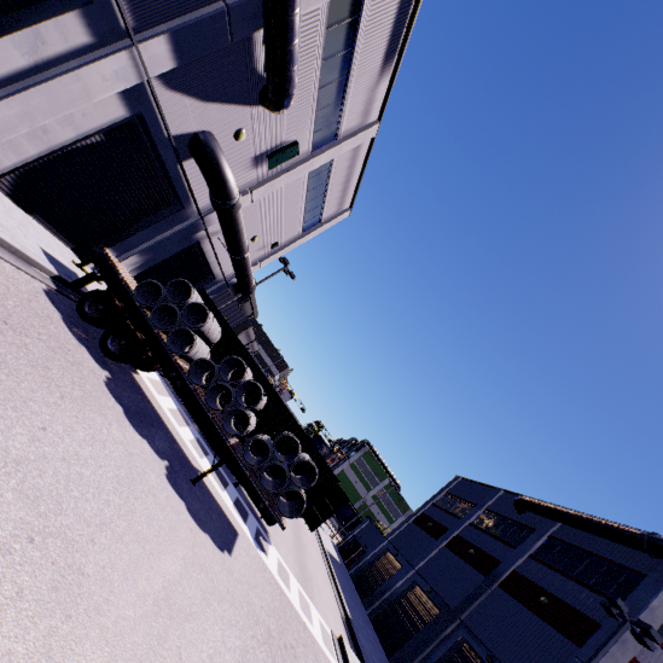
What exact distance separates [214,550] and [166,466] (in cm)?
241

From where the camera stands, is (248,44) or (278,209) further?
(278,209)

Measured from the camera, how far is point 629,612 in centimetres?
1614

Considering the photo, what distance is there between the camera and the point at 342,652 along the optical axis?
13.9m

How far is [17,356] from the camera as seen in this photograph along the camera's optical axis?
6706 millimetres

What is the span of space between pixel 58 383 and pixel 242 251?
1289 centimetres

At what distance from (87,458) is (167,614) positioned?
285 cm

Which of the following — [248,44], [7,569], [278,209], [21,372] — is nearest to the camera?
[7,569]

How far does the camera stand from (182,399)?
1170cm

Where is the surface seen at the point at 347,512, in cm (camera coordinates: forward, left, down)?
(7318, -306, 3530)

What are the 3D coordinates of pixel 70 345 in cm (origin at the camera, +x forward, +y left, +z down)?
(929, 620, 37)

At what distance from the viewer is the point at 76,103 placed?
32.5ft

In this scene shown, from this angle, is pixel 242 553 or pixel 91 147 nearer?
pixel 242 553

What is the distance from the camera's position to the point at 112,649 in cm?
433

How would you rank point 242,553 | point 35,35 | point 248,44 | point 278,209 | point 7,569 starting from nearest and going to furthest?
point 7,569 → point 35,35 → point 242,553 → point 248,44 → point 278,209

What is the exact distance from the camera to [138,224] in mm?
15798

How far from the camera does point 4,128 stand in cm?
937

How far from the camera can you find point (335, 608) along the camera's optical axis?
1920 centimetres

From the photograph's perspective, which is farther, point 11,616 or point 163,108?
point 163,108

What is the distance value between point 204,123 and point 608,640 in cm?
2484

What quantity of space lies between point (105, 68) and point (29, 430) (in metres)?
8.72

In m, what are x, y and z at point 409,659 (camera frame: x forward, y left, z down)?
(21.56, -4.59, 19.24)

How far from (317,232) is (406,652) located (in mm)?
27428
